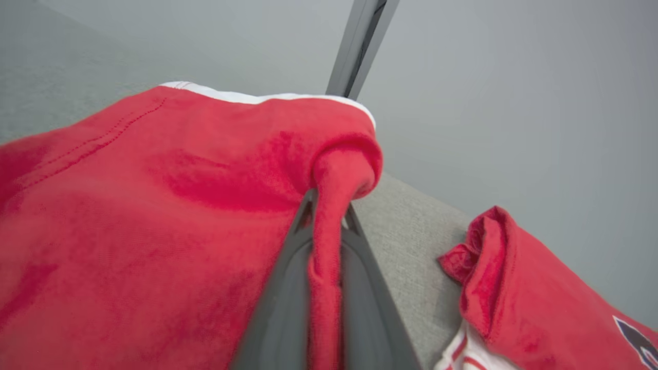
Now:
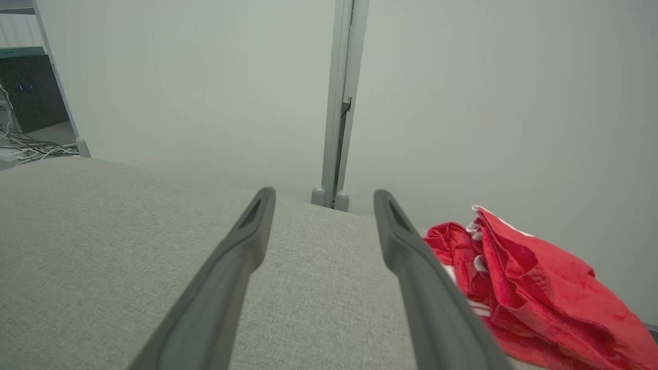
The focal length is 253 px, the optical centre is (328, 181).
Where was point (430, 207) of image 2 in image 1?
[447, 164]
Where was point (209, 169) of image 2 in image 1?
[169, 37]
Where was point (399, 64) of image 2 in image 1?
out of view
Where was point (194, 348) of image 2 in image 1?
on the gripper
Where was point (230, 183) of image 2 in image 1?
[195, 64]
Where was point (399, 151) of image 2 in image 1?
[438, 77]
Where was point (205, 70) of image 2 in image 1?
out of view
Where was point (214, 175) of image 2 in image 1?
[175, 48]
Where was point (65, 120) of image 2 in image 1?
out of view
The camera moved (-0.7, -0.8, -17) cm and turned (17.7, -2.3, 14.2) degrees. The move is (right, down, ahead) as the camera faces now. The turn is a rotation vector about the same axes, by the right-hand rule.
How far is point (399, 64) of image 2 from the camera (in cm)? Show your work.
Match in image 1: out of view, so can't triangulate
Estimated depth ~ 54.0 cm
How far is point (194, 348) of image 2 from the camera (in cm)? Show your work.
Match in image 1: it moves with the camera, so can't triangulate
Estimated depth ~ 5.2 cm
